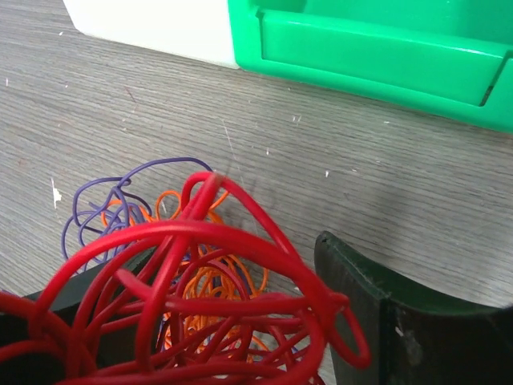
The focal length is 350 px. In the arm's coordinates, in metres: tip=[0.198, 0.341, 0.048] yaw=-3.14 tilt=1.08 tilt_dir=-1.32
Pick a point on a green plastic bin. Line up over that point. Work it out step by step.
Green plastic bin: pixel (462, 59)
Where the gripper would land: (272, 240)
Error right in the image: about 0.086 m
Error up in the image: about 0.059 m
Image right, in the arm's axes = (cos(yaw), sin(yaw)) = (cos(-3.14), sin(-3.14)) = (-1.000, -0.002)
Image up, in the arm's axes = (-sin(yaw), cos(yaw)) = (0.002, -1.000)
Move = error right * image right + error up * image up = 0.086 * (-1.000, -0.002) + 0.059 * (0.002, -1.000) = (-0.086, -0.059) m
Target = tip + move = (0.198, 0.341) + (-0.086, -0.059) = (0.112, 0.282) m
Distance to move = sqrt((-0.086)^2 + (-0.059)^2) = 0.104 m
Lined up to begin with (within 0.02 m)? 0.104 >= 0.02, so no
